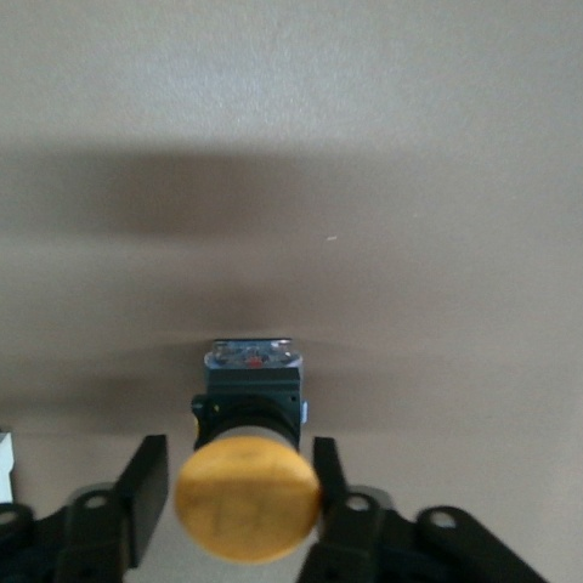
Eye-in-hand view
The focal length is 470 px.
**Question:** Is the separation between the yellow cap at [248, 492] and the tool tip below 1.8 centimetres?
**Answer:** No

